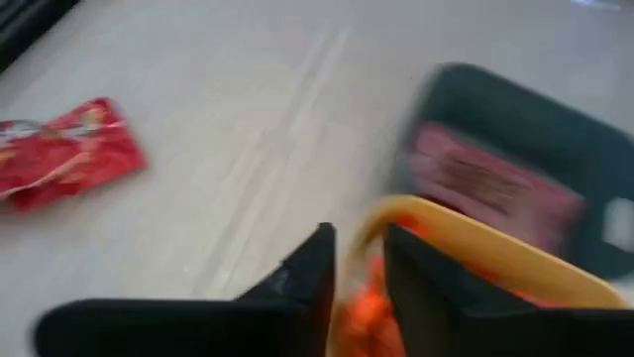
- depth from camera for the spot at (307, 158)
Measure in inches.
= 9.9
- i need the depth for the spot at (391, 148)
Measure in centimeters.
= 26.3
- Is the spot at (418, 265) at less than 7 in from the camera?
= Yes
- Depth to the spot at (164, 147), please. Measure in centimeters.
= 24.4
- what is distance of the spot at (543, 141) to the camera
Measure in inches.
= 9.4
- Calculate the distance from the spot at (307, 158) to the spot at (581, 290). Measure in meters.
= 0.191
